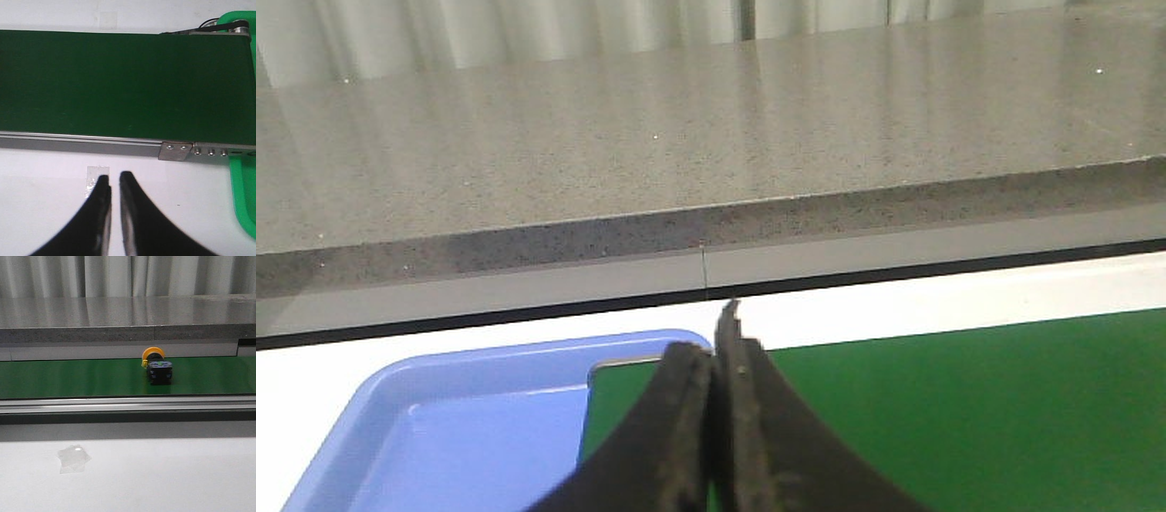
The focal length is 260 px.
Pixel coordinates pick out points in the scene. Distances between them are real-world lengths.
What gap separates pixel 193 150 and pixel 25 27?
346 millimetres

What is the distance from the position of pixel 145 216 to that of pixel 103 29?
16.19 inches

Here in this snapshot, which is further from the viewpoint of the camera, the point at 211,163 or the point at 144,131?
the point at 211,163

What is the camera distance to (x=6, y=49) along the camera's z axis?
1.123ft

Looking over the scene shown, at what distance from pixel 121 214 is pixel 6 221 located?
0.288 m

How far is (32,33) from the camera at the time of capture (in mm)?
350

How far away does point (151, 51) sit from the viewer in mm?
340

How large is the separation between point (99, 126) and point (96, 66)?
0.268 feet

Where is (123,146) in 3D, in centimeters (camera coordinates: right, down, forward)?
(-0.6, 2.5, 36.0)

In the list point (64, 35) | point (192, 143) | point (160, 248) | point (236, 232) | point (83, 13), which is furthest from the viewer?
point (83, 13)

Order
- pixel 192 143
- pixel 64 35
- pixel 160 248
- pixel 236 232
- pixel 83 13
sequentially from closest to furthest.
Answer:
1. pixel 160 248
2. pixel 192 143
3. pixel 236 232
4. pixel 64 35
5. pixel 83 13

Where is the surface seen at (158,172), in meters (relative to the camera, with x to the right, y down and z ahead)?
(0.040, 0.058, 0.354)

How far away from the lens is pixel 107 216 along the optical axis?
0.082 m

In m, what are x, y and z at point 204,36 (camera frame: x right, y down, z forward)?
(0.100, -0.120, 0.348)

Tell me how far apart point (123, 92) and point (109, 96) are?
0.018 meters

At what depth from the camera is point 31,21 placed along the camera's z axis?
44.7 cm

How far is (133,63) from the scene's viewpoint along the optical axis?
1.097 feet

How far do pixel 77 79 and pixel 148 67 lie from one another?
0.297ft

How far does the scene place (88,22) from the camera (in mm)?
445

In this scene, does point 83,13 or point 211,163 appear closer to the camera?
point 211,163

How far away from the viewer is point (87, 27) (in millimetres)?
442

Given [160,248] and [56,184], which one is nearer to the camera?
[160,248]

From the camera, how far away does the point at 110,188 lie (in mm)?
96
